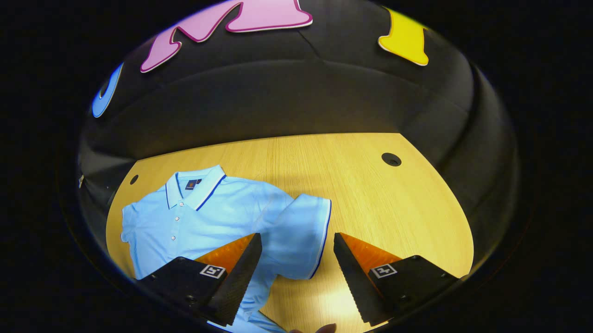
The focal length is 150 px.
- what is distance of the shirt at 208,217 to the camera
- ~21.9 cm
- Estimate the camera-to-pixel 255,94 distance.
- ~27.4 cm
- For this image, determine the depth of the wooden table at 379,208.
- ~21.7 cm
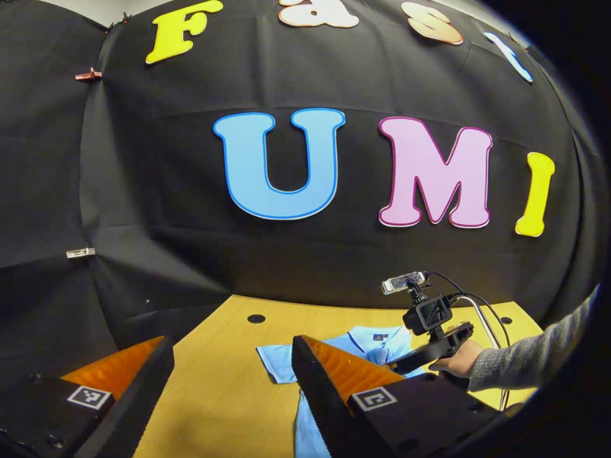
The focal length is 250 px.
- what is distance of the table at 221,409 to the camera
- ~30.7 cm
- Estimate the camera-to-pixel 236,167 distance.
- ~61.5 cm
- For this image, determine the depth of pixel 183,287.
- ~73.8 cm
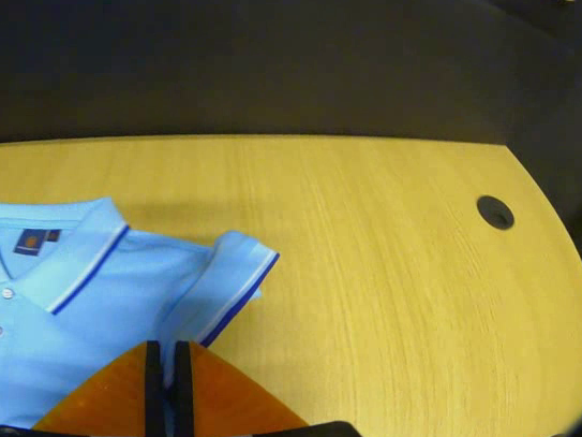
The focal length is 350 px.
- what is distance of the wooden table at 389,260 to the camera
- ~29.0 cm
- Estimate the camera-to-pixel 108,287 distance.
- ~22.7 cm
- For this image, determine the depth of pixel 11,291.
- ~19.5 cm
